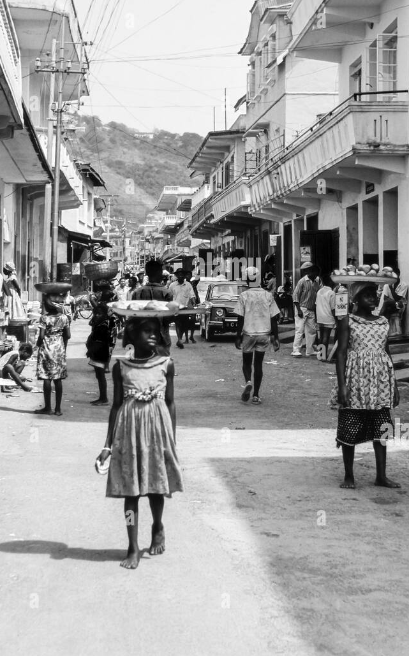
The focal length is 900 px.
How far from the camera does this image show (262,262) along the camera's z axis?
39876mm

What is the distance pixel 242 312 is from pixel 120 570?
741 centimetres

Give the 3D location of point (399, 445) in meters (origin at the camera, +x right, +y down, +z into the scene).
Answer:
(2.00, 1.20, 9.18)

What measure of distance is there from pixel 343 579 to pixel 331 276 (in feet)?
8.85

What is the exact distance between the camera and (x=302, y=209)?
29430 millimetres

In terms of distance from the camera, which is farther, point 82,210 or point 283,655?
point 82,210

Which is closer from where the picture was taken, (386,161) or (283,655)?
(283,655)

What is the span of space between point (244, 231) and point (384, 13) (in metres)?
25.8

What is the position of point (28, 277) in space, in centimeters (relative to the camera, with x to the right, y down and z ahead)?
(-616, -177, 3154)

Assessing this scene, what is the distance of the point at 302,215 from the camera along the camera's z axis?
2993 cm

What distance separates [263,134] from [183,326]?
15.7 m

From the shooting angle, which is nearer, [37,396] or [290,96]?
[37,396]

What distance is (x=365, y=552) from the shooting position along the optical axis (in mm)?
5394

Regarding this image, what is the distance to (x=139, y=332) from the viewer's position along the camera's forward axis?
5221 millimetres

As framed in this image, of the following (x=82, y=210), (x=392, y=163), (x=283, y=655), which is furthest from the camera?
(x=82, y=210)

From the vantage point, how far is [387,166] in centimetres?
1863

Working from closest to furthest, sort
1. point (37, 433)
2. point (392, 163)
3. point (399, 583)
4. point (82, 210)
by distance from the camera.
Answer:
1. point (399, 583)
2. point (37, 433)
3. point (392, 163)
4. point (82, 210)

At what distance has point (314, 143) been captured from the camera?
69.7ft

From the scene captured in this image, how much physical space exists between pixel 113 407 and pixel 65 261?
144 feet

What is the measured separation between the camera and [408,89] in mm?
18117

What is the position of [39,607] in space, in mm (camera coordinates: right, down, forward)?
(-808, 1373, 4481)

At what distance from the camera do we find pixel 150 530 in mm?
5761

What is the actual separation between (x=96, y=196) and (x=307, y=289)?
6149cm
